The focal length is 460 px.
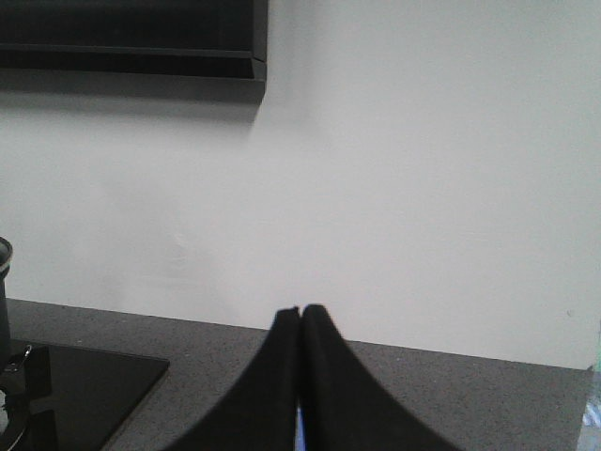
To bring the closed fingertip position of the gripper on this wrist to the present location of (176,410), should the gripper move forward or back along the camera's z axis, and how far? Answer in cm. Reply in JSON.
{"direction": "forward", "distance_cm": 31.9}

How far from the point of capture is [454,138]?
0.503 meters

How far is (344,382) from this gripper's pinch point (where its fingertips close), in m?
0.040

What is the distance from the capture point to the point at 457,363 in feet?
1.735

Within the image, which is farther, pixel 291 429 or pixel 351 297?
pixel 351 297

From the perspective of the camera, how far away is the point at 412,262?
21.29 inches

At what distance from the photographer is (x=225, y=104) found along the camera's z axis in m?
0.547

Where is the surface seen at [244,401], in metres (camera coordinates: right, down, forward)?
(-0.009, 0.029, 0.073)

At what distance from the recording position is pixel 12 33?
1.673 ft

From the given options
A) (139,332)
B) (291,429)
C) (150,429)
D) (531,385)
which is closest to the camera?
(291,429)

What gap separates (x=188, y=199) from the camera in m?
0.579

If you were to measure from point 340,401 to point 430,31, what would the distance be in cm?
48.5

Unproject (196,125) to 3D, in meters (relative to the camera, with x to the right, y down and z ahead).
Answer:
(-0.130, -0.110, 0.559)

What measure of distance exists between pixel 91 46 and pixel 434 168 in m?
0.389

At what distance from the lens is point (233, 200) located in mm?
568

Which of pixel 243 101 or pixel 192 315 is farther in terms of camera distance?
pixel 192 315

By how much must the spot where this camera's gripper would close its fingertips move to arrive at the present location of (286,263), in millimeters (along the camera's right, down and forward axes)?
(-22, 28, 455)

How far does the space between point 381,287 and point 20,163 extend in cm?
49.7

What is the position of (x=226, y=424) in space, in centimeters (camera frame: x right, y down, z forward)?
(-1.1, 3.0, 6.7)

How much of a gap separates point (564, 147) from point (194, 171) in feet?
1.366

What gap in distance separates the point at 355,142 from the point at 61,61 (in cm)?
33.3

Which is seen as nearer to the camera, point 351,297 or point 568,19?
point 568,19

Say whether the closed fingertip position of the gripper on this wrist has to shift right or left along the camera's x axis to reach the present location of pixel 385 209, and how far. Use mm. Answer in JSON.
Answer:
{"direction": "right", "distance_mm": 94}

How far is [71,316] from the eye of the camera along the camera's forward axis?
610mm

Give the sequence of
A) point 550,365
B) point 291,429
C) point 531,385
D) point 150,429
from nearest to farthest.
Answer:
point 291,429
point 150,429
point 531,385
point 550,365

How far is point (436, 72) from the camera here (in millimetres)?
492

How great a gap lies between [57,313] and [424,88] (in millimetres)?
543
